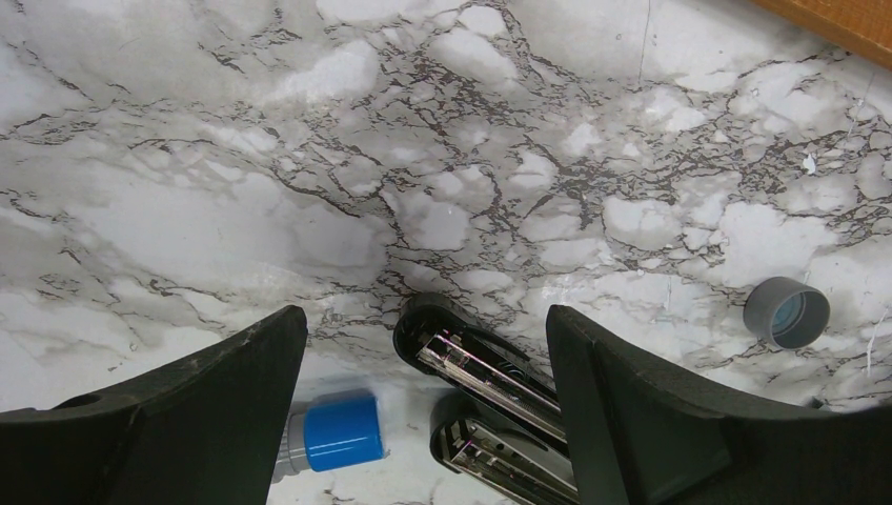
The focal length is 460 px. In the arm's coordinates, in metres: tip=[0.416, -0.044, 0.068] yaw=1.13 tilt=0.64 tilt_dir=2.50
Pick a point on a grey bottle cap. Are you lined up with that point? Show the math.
Grey bottle cap: pixel (788, 307)
Spot straight below the gripper: (415, 272)
Error right in the image: about 0.186 m
Error up in the image: about -0.025 m
Image right, in the arm's axes = (cos(yaw), sin(yaw)) = (cos(1.13), sin(1.13)) = (0.427, 0.904)
Image up, in the arm's axes = (-sin(yaw), cos(yaw)) = (-0.904, 0.427)
Move = error right * image right + error up * image up = 0.186 * (0.427, 0.904) + (-0.025) * (-0.904, 0.427) = (0.102, 0.157) m
New position = tip + move = (0.416, -0.044) + (0.102, 0.157) = (0.518, 0.113) m
Length of the move = sqrt(0.102^2 + 0.157^2) = 0.187 m
Lined up (within 0.02 m)? 0.187 >= 0.02, so no
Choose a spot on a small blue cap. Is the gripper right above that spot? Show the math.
Small blue cap: pixel (342, 431)
Spot straight below the gripper: (415, 272)
Error right in the image: about -0.034 m
Error up in the image: about -0.064 m
Image right, in the arm's axes = (cos(yaw), sin(yaw)) = (cos(1.13), sin(1.13)) = (0.427, 0.904)
Image up, in the arm's axes = (-sin(yaw), cos(yaw)) = (-0.904, 0.427)
Move = error right * image right + error up * image up = -0.034 * (0.427, 0.904) + (-0.064) * (-0.904, 0.427) = (0.043, -0.058) m
New position = tip + move = (0.416, -0.044) + (0.043, -0.058) = (0.459, -0.102) m
Length of the move = sqrt(0.043^2 + (-0.058)^2) = 0.072 m
Lined up (within 0.02 m)? 0.072 >= 0.02, so no
